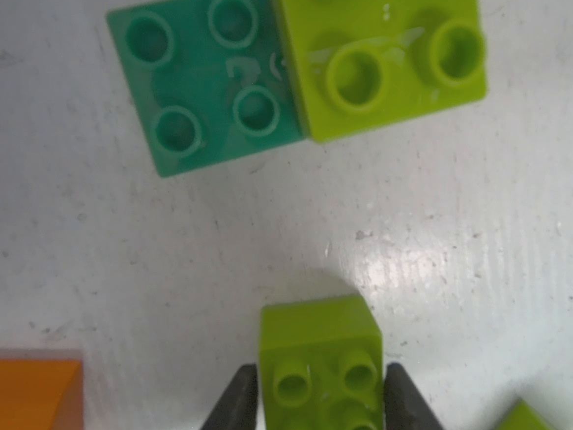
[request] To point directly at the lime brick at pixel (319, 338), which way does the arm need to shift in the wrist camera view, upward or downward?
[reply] up
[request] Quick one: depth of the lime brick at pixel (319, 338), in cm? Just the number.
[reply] 8.3
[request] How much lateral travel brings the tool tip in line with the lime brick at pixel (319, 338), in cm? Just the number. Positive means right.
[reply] 0.4
